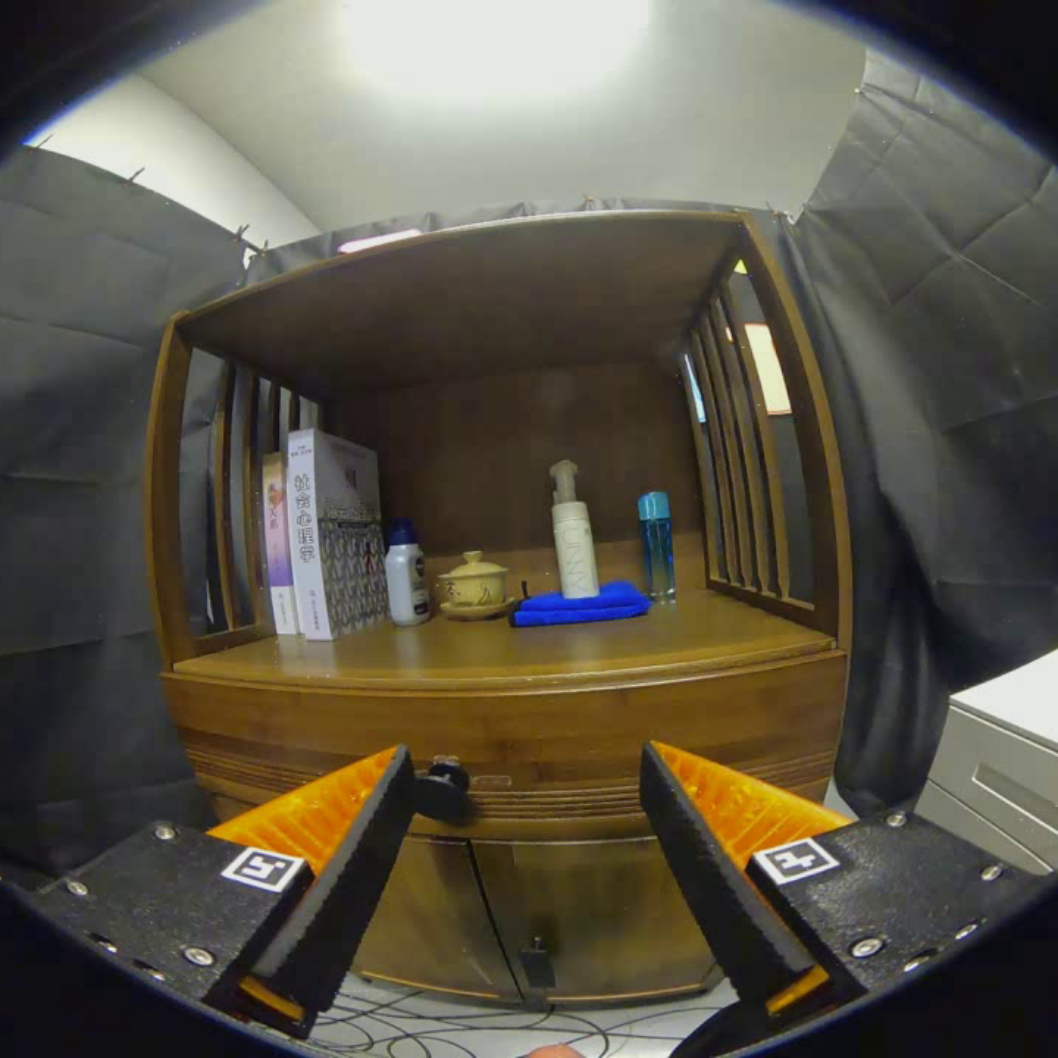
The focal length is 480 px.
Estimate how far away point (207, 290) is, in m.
0.978
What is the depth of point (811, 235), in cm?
93.9
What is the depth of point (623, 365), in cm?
61.2
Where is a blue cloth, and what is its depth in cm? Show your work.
Position in the image: (620, 600)
Opposite edges: (511, 616), (645, 595)
Span in pixels = sqrt((645 - 511)^2 + (616 - 595)^2) = 136 px
True span: about 13.1 cm
Depth = focal length * true span / span in pixels = 480 * 13.1 / 136 = 46.2 cm
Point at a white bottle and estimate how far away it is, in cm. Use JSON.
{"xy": [569, 512], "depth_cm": 54.3}
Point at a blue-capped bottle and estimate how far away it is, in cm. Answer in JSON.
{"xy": [654, 504], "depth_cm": 51.3}
